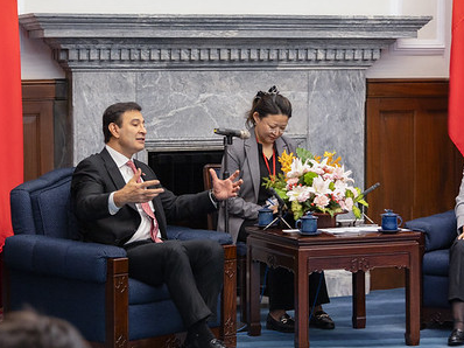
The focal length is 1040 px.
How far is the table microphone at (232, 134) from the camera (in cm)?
513.7
